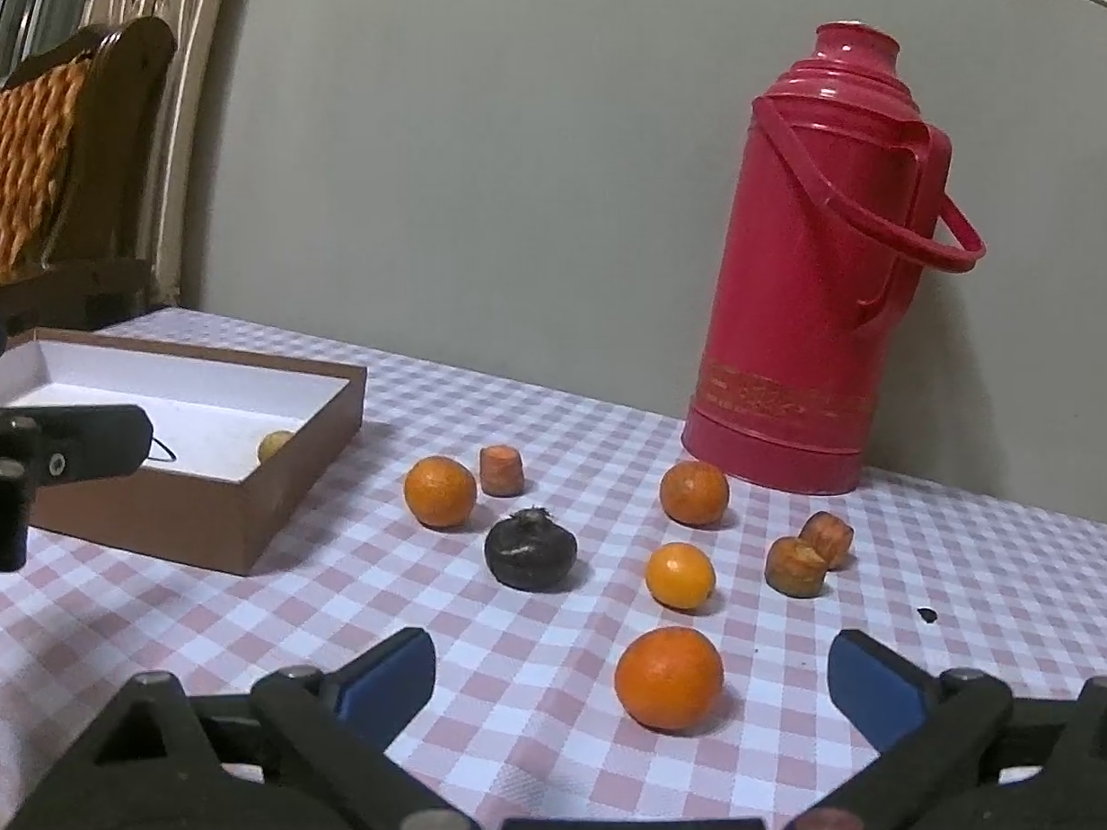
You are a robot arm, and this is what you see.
Which is nearer to the camera, would you say: the red thermos flask or the checked tablecloth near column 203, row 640? The checked tablecloth
Tell which is farther away: the dark fruit or the table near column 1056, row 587. The table
The dark fruit: how wide? (Unit: cm) Round it. ~4cm
